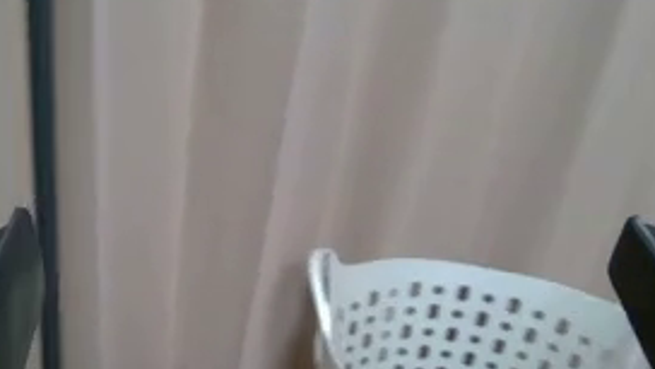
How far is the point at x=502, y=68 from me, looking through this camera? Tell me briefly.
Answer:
Estimated at 0.946 m.
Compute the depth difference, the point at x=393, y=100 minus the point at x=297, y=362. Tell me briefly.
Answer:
-0.173 m, approximately.
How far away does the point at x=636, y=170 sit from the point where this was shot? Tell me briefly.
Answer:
Roughly 1.008 m from the viewpoint.
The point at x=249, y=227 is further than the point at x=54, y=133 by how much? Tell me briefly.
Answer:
Just about 0.284 m.
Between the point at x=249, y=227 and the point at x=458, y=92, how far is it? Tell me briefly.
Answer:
Looks like 0.297 m.
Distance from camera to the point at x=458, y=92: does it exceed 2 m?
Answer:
nope
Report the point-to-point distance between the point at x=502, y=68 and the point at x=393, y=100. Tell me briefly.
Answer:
~0.128 m
